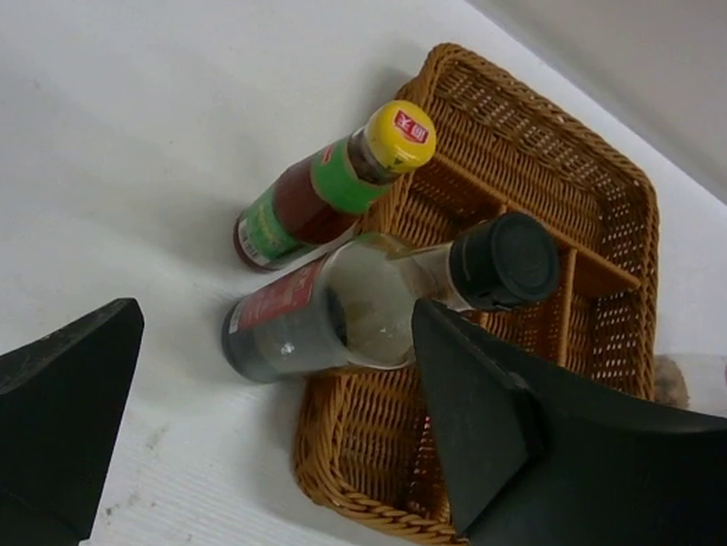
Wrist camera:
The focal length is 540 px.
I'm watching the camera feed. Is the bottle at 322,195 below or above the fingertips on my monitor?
Above.
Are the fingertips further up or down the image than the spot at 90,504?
Up.
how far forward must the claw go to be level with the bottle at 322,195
0.127 meters.
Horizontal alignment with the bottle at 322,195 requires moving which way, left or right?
Right.
